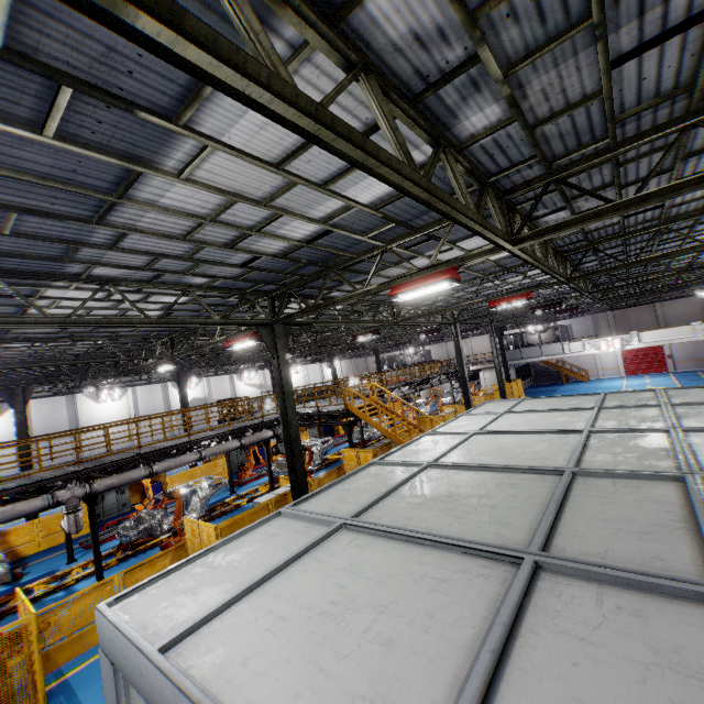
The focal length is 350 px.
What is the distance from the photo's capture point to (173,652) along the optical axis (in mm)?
2312

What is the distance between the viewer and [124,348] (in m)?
18.5

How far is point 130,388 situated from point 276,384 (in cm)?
3072

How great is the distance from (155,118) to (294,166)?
1.88 metres

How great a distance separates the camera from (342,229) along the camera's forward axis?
7.61 m

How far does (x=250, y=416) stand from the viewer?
22906 millimetres

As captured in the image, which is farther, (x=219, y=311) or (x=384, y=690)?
(x=219, y=311)

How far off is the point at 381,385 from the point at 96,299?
14363 mm

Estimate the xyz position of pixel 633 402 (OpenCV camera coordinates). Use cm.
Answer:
(594, 106, 745)

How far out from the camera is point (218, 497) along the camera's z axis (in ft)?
67.6

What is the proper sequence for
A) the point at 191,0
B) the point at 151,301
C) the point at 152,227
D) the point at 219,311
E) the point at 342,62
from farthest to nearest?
the point at 219,311 → the point at 151,301 → the point at 152,227 → the point at 342,62 → the point at 191,0

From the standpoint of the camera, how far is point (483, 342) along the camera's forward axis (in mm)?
52562

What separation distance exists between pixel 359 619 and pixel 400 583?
0.45 m

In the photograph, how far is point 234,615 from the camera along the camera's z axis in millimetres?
2590

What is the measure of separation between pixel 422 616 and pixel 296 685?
85cm

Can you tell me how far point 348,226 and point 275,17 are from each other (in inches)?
182

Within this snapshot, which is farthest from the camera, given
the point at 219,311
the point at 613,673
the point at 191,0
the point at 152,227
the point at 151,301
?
the point at 219,311

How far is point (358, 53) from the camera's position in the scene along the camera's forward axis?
341 centimetres

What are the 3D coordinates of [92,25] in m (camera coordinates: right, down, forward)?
(-2.08, -2.61, 2.82)

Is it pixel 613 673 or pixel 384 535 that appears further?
pixel 384 535

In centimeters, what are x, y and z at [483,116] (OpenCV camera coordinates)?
(175, -315, 470)

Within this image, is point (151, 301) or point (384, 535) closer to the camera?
point (384, 535)

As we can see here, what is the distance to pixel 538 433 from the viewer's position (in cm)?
617
